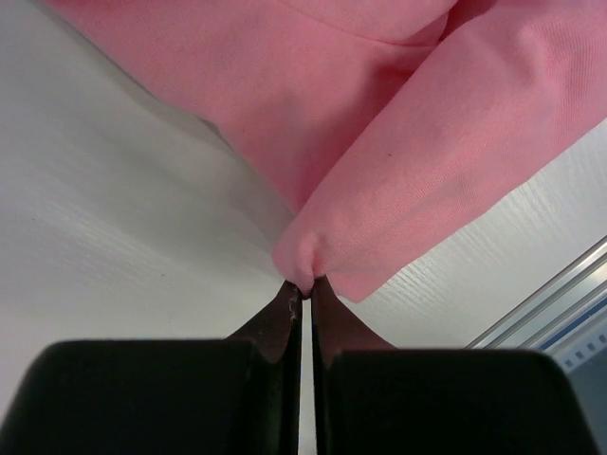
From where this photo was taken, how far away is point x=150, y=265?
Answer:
0.163 meters
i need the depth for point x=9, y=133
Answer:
0.122 meters
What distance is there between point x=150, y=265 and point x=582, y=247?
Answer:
0.259 meters
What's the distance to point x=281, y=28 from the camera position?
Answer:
0.117 meters
